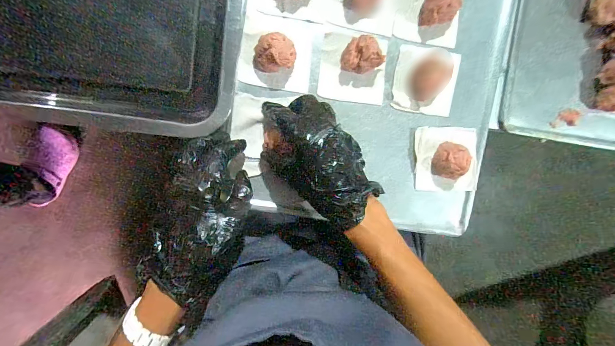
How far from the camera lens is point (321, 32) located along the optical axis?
1.160 ft

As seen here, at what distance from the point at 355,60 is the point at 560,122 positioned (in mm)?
294

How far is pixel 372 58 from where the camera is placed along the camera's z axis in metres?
0.33

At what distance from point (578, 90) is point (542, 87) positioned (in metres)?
0.05

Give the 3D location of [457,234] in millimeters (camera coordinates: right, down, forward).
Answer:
(194, 80, 389)

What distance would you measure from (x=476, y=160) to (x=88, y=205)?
1.17 m

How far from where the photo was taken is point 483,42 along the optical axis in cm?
37.6

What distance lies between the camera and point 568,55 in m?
0.39

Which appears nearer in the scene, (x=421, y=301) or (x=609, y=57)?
(x=421, y=301)

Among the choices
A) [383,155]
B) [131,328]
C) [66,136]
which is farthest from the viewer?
[66,136]

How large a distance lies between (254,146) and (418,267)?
21.8 cm

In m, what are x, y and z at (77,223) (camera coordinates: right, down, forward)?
(-0.775, 0.172, 1.012)

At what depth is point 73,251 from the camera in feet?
3.33

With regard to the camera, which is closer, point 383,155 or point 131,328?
point 131,328

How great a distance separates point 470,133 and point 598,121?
0.18 meters

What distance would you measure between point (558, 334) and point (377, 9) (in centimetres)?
106.6

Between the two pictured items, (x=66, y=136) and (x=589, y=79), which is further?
(x=66, y=136)

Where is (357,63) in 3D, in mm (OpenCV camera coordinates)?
(56, -123, 337)

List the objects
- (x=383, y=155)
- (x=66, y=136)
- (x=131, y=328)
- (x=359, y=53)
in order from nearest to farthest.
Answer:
1. (x=131, y=328)
2. (x=359, y=53)
3. (x=383, y=155)
4. (x=66, y=136)

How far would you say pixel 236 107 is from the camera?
345 millimetres

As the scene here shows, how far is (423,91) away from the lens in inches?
14.48

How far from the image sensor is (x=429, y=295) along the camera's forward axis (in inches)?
11.08

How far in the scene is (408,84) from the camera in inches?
14.49
